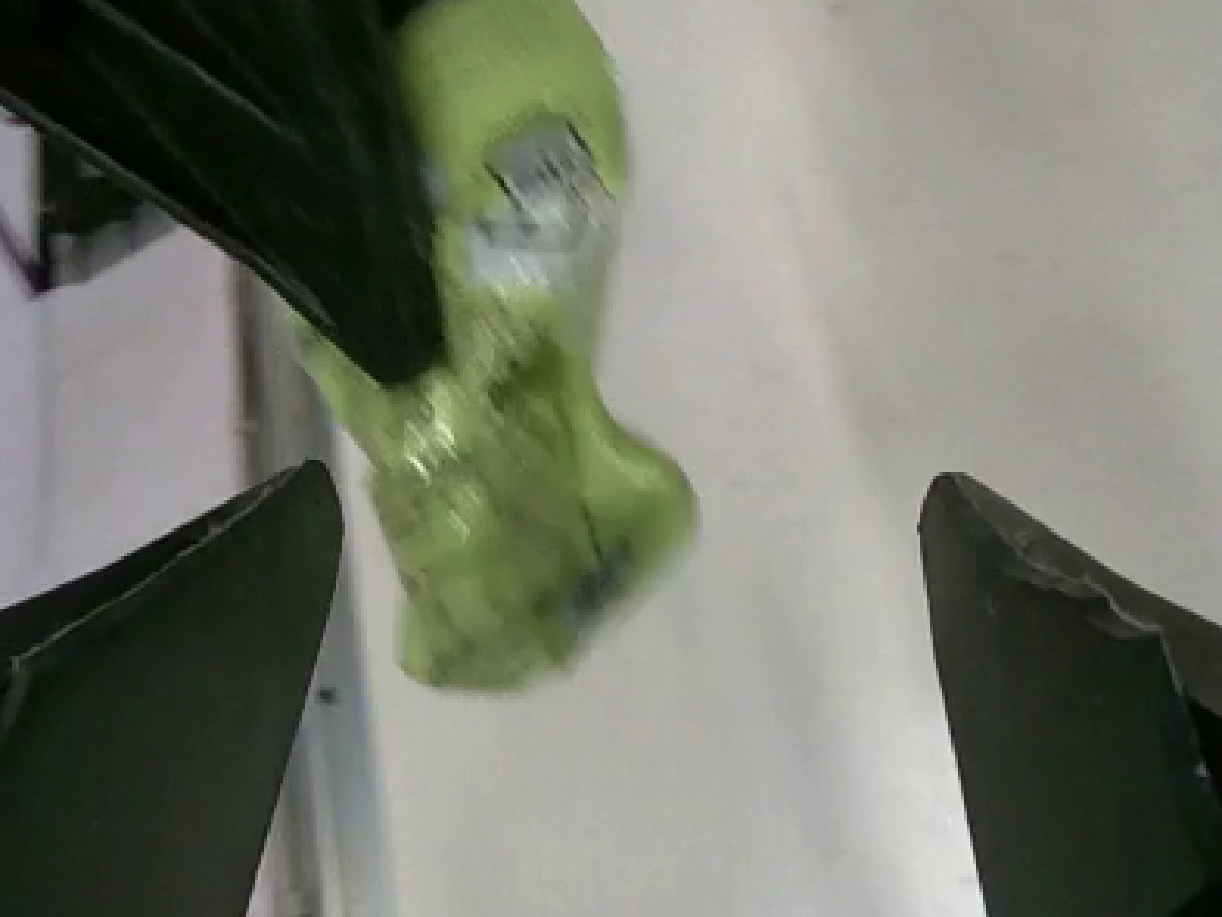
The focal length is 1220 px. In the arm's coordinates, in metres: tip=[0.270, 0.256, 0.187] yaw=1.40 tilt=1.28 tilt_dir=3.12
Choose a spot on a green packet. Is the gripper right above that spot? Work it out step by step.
Green packet: at (530, 517)
Going straight down, the gripper lands at: (962, 660)
Offset right in the picture ≈ -0.021 m
Offset up in the picture ≈ 0.003 m
Picture right, in the arm's axes = (cos(yaw), sin(yaw)) = (cos(1.40), sin(1.40)) = (0.170, 0.985)
Picture up, in the arm's axes = (-sin(yaw), cos(yaw)) = (-0.985, 0.170)
Move = offset right · picture right + offset up · picture up = -0.021 · (0.170, 0.985) + 0.003 · (-0.985, 0.170) = (-0.007, -0.020) m
Target = tip + move = (0.270, 0.256) + (-0.007, -0.020) = (0.263, 0.236) m
Length of the move = √((-0.007)² + (-0.020)²) = 0.021 m
Lined up (within 0.02 m)? 0.021 ≥ 0.02, so no
